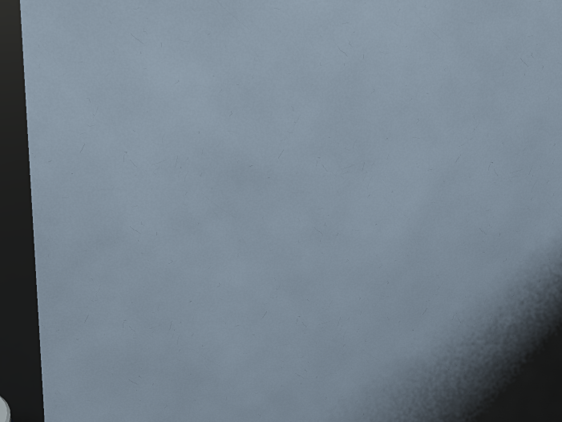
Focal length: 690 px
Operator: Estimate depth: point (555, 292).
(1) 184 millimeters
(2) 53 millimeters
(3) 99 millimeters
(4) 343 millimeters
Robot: (4) 343 millimeters
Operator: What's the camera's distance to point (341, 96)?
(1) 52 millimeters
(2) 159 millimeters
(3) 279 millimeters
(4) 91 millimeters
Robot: (3) 279 millimeters
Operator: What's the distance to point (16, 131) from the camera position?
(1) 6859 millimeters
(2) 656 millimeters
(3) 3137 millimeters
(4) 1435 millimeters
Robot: (4) 1435 millimeters
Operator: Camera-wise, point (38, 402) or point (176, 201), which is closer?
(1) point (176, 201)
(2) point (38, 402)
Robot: (1) point (176, 201)
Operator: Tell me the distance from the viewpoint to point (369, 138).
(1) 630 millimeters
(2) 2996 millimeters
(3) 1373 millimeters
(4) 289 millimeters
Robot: (4) 289 millimeters
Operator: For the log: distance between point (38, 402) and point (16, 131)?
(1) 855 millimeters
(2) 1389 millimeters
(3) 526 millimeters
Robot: (1) 855 millimeters
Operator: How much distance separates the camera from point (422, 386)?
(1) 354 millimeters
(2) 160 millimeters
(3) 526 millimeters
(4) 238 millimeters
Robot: (1) 354 millimeters
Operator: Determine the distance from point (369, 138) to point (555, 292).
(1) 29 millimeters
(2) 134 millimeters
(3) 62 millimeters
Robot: (2) 134 millimeters
